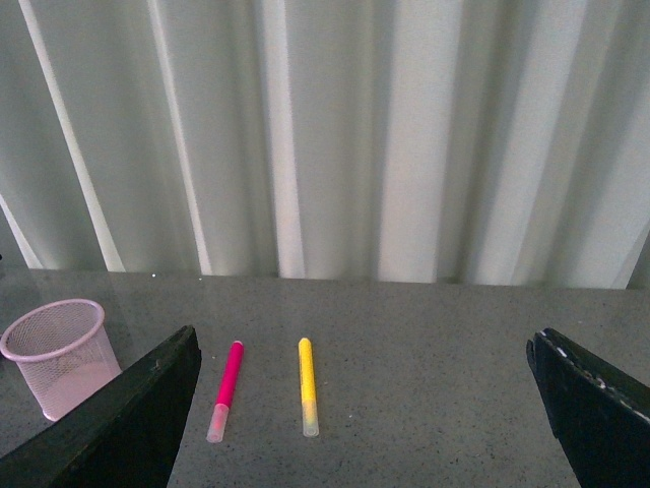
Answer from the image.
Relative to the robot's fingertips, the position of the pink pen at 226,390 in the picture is lower.
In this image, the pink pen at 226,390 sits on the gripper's left.
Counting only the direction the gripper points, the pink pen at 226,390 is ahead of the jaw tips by 9.0 inches.
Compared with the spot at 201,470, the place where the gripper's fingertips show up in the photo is higher.
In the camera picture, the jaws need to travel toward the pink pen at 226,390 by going down.
